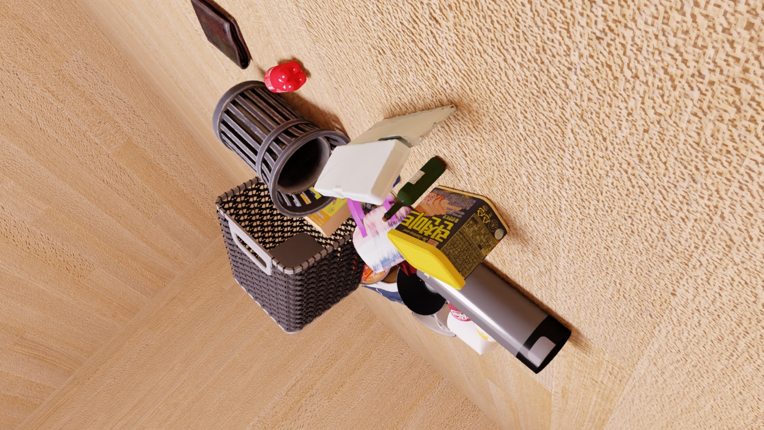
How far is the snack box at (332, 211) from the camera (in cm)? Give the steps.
Edge pixels: (311, 187), (329, 236)
Actual size ≈ 10.0 cm
Apparent size = √((329 - 311)² + (236 - 187)²) = 52 px
Focal length ≈ 550 px
Depth = focal length · actual size / apparent size = 550 · 10.0 / 52 = 105.8 cm
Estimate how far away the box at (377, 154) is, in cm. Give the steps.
Edge pixels: (315, 189), (455, 107)
Actual size ≈ 18.4 cm
Apparent size = √((455 - 315)² + (189 - 107)²) = 162 px
Depth = focal length · actual size / apparent size = 550 · 18.4 / 162 = 62.5 cm
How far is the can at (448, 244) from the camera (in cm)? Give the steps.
Edge pixels: (479, 194), (417, 269)
Actual size ≈ 12.7 cm
Apparent size = √((479 - 417)² + (269 - 194)²) = 97 px
Depth = focal length · actual size / apparent size = 550 · 12.7 / 97 = 72.0 cm
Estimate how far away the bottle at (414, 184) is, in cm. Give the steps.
Edge pixels: (443, 159), (383, 219)
Actual size ≈ 10.5 cm
Apparent size = √((443 - 383)² + (219 - 159)²) = 85 px
Depth = focal length · actual size / apparent size = 550 · 10.5 / 85 = 67.9 cm
